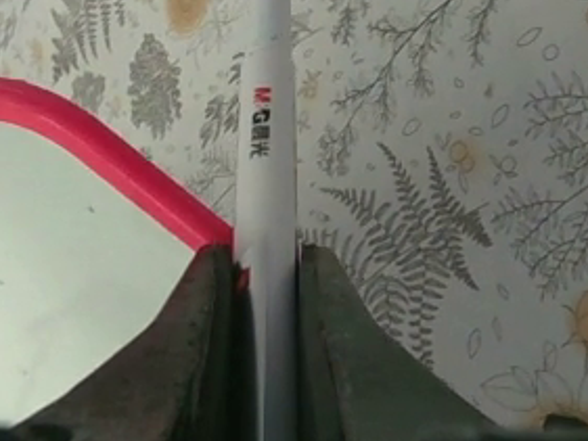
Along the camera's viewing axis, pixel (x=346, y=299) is 12.0 centimetres out.
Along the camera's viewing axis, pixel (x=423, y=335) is 38.4 centimetres out.
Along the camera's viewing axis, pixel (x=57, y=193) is 15.8 centimetres out.
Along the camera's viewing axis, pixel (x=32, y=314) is 19.2 centimetres out.
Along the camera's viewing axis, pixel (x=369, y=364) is 9.6 centimetres out.
